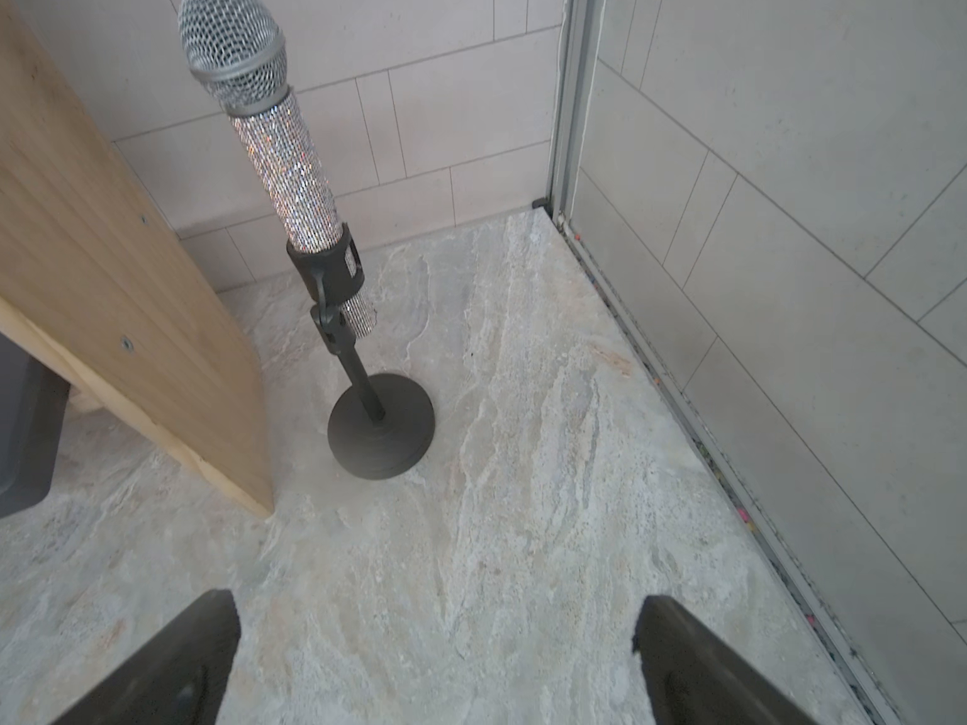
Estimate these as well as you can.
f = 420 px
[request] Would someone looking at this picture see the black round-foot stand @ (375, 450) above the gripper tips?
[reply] Yes.
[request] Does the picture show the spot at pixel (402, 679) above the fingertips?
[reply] No.
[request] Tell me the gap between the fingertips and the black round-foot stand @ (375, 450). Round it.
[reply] 33 centimetres away.
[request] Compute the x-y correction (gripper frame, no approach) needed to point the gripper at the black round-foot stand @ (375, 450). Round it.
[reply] Move the gripper 6 centimetres to the left and 17 centimetres down.
